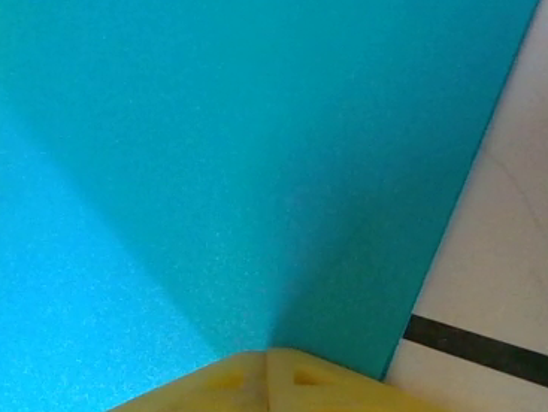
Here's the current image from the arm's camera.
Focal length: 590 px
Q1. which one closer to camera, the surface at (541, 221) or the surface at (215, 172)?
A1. the surface at (541, 221)

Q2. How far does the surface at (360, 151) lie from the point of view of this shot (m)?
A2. 0.077 m

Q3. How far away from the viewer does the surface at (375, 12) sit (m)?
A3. 0.071 m

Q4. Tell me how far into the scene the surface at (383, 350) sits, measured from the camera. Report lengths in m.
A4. 0.083 m

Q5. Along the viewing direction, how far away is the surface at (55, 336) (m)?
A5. 0.136 m

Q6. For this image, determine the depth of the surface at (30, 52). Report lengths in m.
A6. 0.117 m

